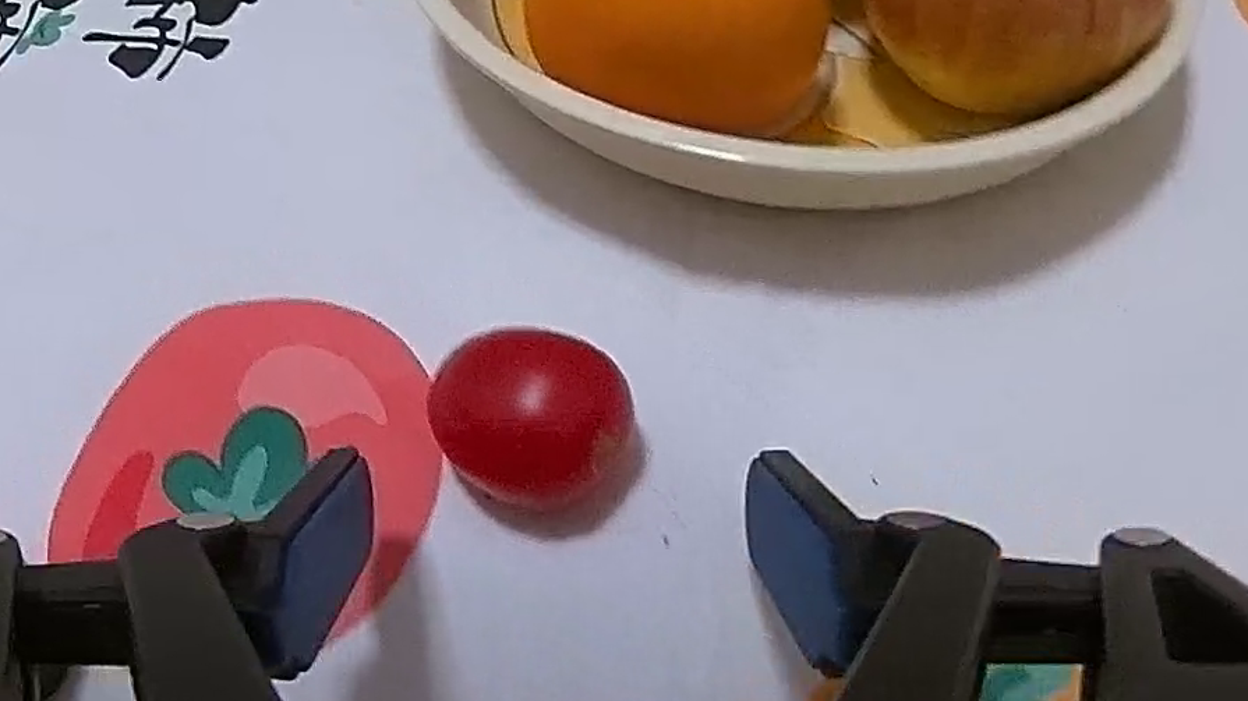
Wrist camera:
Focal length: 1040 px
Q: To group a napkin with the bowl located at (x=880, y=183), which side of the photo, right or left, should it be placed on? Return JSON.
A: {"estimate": "right"}
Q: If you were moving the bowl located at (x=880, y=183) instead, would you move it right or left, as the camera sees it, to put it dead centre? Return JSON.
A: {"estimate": "left"}
